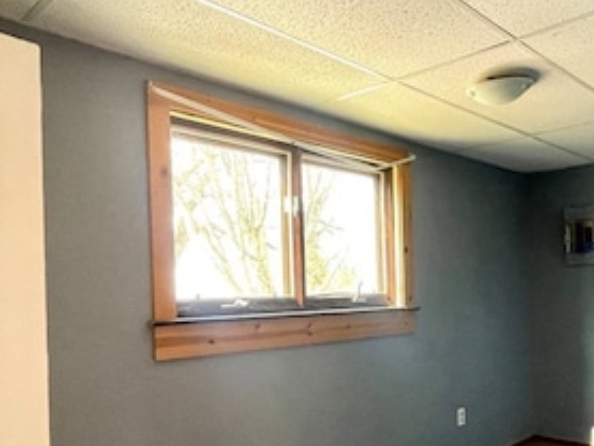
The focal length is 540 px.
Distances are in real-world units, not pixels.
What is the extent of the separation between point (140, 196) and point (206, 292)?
498 millimetres

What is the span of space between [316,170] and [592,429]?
2.83 metres

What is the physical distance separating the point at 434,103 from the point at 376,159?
581mm

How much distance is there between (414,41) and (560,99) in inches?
37.7

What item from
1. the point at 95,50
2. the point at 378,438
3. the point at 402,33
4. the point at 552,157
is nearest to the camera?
the point at 402,33

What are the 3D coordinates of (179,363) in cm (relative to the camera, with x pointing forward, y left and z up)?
(238, 46, -60)

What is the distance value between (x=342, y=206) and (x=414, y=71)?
101cm

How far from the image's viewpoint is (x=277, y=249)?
2821 millimetres

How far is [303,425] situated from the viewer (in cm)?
267

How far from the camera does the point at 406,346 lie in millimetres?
3170

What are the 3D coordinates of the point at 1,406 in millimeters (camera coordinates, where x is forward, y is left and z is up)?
(1325, 615, -413)

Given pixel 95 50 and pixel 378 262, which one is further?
pixel 378 262

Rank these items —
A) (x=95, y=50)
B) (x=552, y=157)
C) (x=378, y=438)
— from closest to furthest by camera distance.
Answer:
(x=95, y=50), (x=378, y=438), (x=552, y=157)

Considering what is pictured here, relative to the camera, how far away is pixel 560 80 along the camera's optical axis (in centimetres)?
230

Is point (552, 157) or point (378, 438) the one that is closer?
point (378, 438)

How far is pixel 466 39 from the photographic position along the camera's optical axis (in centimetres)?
201

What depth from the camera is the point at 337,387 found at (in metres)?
2.82

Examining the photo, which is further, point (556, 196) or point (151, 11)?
point (556, 196)

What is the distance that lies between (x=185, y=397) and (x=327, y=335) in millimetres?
767

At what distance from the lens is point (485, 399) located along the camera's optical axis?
3.58 m

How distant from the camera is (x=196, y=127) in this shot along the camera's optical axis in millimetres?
2648

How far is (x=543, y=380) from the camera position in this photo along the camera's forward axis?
3873 millimetres

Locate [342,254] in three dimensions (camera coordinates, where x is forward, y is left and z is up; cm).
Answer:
(311, -29, -19)
